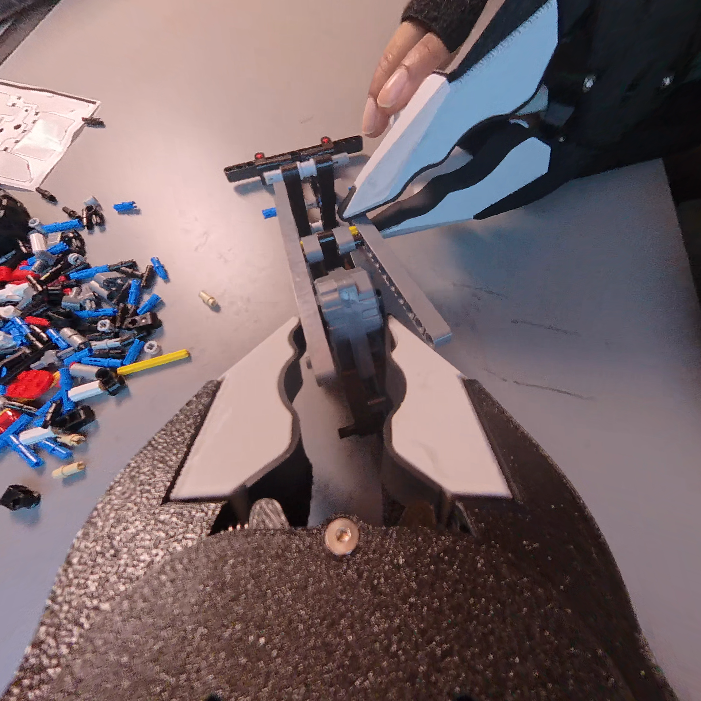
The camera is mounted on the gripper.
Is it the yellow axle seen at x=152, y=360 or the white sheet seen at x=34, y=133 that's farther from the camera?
the white sheet
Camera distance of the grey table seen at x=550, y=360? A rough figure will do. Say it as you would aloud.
seventeen centimetres
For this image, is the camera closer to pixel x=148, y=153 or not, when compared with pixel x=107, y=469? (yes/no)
no
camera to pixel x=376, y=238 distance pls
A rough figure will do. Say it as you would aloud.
fourteen centimetres
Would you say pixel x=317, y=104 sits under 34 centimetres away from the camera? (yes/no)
yes
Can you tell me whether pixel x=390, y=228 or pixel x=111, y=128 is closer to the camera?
pixel x=390, y=228
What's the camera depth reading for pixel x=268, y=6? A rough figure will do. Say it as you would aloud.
thirty centimetres
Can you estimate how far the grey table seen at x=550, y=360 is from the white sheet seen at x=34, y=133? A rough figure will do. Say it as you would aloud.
forty-two centimetres
